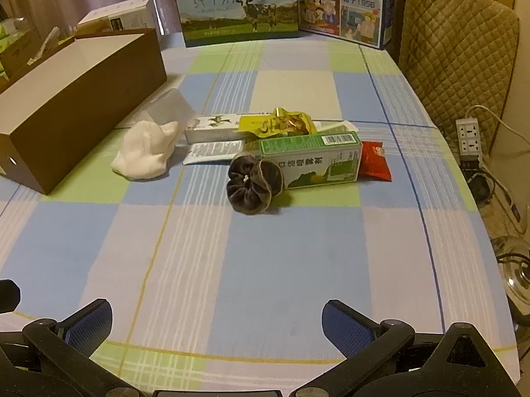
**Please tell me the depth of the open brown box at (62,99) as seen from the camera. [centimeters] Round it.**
About 40 centimeters.

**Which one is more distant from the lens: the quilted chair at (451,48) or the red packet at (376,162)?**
The quilted chair.

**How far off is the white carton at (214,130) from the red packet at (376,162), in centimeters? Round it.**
About 22 centimeters.

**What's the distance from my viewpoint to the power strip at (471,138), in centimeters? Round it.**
About 69 centimeters.

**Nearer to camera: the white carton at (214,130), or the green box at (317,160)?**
The green box.

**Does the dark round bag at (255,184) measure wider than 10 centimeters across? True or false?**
False.

